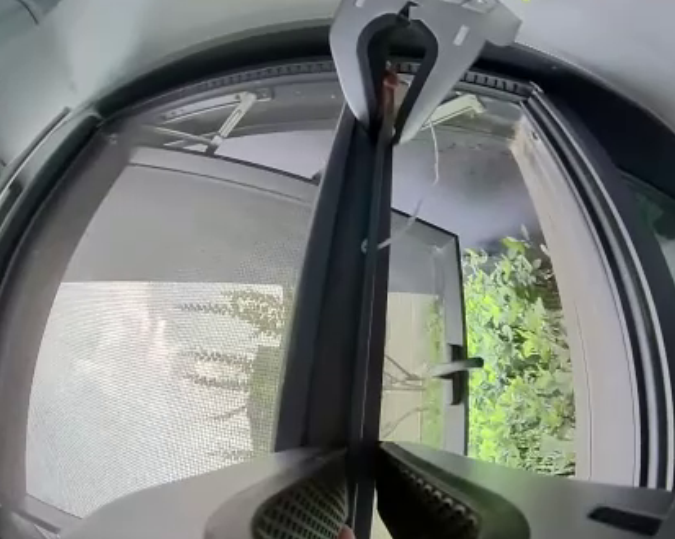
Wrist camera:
Q: Quick one: the surface at <193, 121> nearer the lens than the bar at pixel <368, 278>? Reply YES or NO.
A: NO
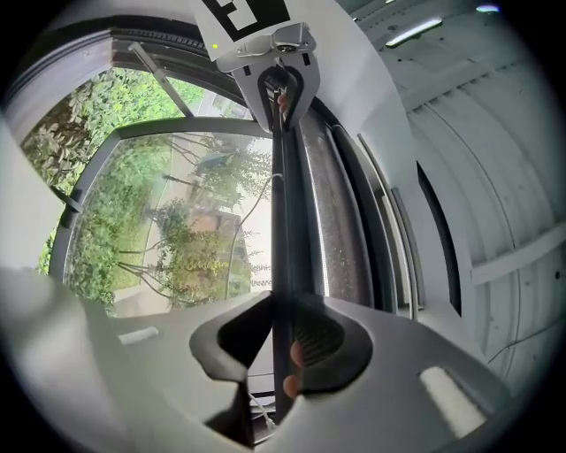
Q: Quick one: the surface at <177, 120> nearer the lens than the surface at <394, 178>? Reply YES or NO.
A: YES
